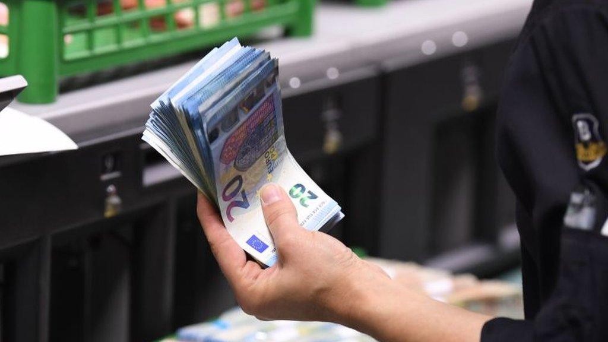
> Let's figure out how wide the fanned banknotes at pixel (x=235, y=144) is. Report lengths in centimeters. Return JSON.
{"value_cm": 7.0}
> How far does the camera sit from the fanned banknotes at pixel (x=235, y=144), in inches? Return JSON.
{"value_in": 41.3}
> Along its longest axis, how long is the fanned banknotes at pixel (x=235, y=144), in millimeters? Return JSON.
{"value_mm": 130}
